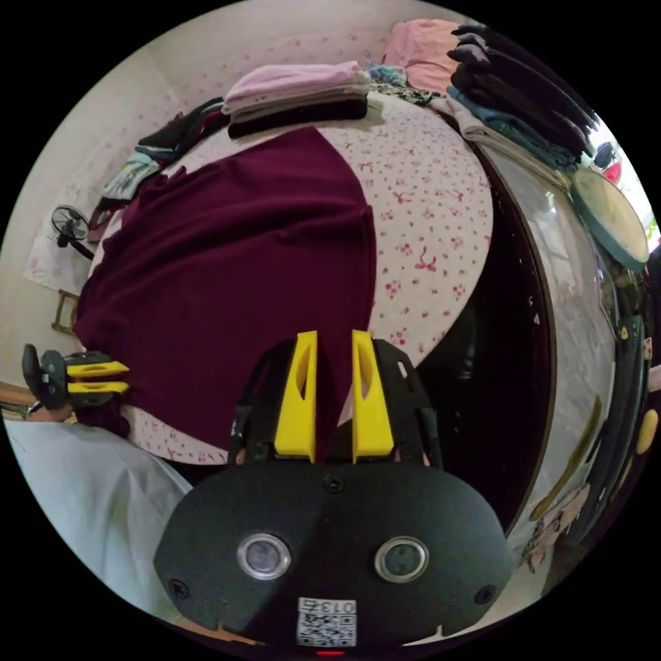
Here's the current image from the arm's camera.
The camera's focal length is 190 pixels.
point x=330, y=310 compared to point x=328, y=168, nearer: point x=330, y=310
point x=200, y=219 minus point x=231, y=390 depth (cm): 5.1
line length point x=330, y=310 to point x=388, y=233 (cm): 12.1
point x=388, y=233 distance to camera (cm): 20.7
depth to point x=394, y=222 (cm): 20.9
